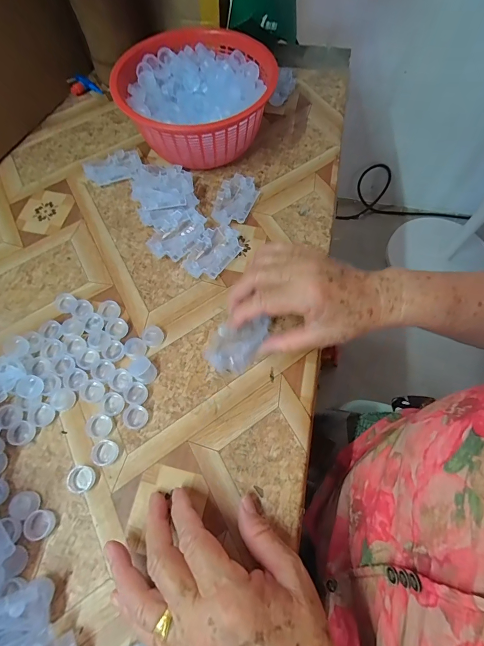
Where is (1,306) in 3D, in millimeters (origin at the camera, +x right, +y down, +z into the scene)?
(-251, -17, 342)

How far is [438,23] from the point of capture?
0.91 meters

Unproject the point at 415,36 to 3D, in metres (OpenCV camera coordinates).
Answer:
(0.508, -0.841, 0.962)

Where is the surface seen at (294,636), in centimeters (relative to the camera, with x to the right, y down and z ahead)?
(3.0, 18.3, 19.2)

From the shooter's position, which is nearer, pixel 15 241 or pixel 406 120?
pixel 15 241

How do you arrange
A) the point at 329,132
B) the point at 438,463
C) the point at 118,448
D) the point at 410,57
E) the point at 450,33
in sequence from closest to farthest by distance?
the point at 438,463, the point at 118,448, the point at 329,132, the point at 450,33, the point at 410,57

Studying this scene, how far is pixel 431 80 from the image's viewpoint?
109.4cm

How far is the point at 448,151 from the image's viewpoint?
134.4cm

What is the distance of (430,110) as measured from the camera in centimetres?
120.6

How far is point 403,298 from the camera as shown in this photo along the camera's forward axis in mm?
282

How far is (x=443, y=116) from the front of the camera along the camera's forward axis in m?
1.22

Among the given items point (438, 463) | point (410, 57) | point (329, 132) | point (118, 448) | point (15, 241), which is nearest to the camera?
point (438, 463)

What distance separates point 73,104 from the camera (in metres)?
0.48

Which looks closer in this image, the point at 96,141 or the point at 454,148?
the point at 96,141

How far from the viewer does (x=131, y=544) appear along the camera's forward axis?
0.25 m

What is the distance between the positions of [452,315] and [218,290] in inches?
8.66

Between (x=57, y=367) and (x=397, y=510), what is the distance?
32.4cm

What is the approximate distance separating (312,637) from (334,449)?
239 millimetres

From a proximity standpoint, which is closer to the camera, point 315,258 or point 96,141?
point 315,258

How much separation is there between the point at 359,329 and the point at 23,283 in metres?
0.35

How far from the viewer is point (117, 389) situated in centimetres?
30.3

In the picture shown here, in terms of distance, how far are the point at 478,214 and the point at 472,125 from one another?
437mm

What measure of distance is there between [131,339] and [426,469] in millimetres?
276
